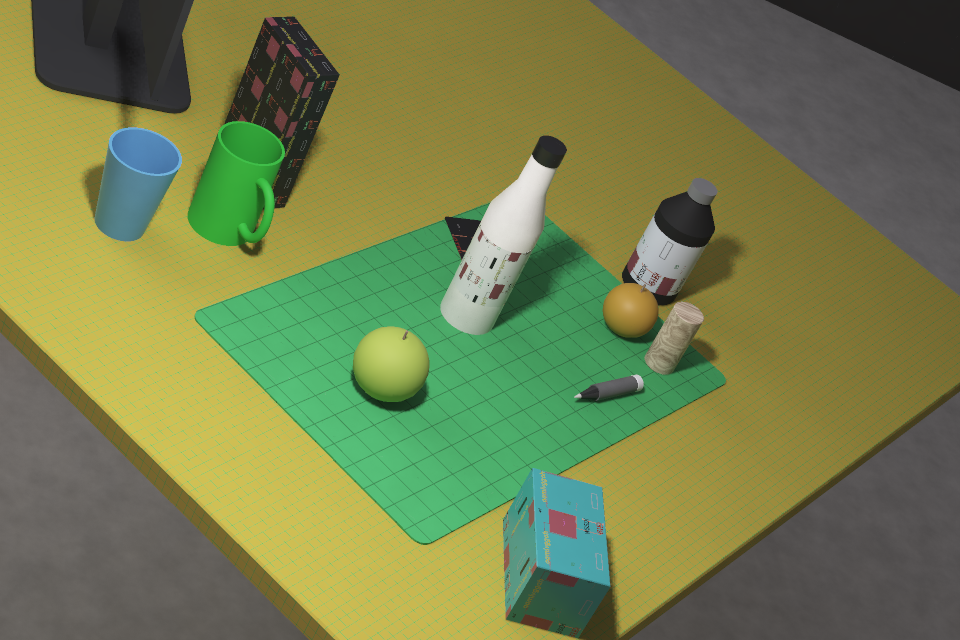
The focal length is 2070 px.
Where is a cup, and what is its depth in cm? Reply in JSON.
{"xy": [134, 181], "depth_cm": 198.5}
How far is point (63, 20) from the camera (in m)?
2.268
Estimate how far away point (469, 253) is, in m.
2.102
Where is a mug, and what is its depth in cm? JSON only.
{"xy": [237, 185], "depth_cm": 205.0}
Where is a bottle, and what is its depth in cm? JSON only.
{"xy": [502, 244], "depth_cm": 206.8}
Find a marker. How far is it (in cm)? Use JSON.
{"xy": [612, 388], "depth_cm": 213.7}
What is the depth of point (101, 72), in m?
2.222
